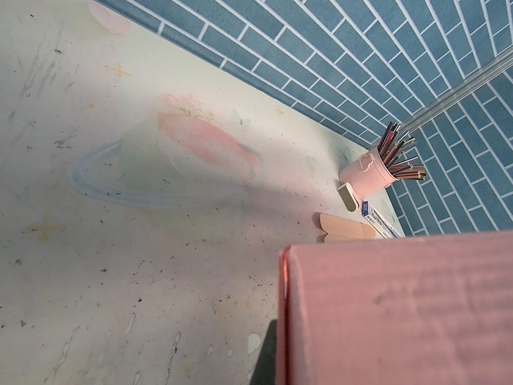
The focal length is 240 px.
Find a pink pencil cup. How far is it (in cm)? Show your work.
Location: (368, 175)
Edges: (351, 186), (384, 165)
Apparent span = sqrt((384 - 351)^2 + (186 - 165)^2) = 39 px
Real span: about 9.1 cm
Distance from the camera = focal length * real span / apparent span = 240 * 9.1 / 39 = 56.0 cm
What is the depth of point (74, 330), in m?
0.195
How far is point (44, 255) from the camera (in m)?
0.203
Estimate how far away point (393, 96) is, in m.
0.737
